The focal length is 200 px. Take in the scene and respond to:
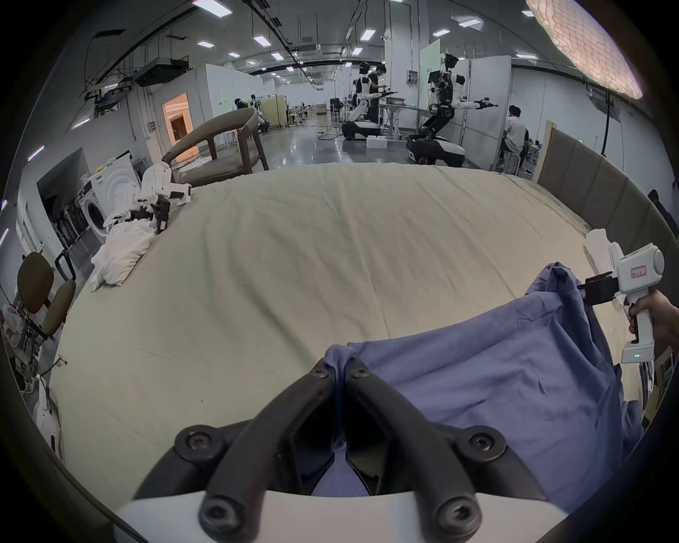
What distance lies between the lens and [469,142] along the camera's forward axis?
2220 mm

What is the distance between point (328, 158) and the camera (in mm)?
2402

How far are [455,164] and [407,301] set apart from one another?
2.531m

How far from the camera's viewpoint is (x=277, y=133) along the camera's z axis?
186.08 inches

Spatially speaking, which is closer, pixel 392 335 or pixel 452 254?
pixel 392 335

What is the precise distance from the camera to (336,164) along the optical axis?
62.8 centimetres

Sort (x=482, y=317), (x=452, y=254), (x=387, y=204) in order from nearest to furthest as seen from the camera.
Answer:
(x=482, y=317) → (x=452, y=254) → (x=387, y=204)

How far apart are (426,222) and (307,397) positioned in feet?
1.201

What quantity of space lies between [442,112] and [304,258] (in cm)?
257.7

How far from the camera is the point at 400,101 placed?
2639mm

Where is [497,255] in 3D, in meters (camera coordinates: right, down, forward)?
(0.284, -0.031, 0.289)

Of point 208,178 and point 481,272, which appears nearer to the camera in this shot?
point 481,272

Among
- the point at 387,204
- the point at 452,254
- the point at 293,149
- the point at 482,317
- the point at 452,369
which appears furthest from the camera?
the point at 293,149

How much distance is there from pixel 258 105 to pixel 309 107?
5.748 feet

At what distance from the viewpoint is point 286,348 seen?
7.81 inches

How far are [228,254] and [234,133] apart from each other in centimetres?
595.4

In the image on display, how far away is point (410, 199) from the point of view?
16.77 inches

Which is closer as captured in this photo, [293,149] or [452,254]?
[452,254]

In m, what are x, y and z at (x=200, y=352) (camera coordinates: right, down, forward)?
(-0.167, 0.097, 0.190)

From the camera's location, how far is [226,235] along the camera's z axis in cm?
35.5

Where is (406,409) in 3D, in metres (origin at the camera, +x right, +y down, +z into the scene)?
(0.025, 0.052, 0.061)

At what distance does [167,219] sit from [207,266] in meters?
0.351

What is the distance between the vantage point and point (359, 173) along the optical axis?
0.550m
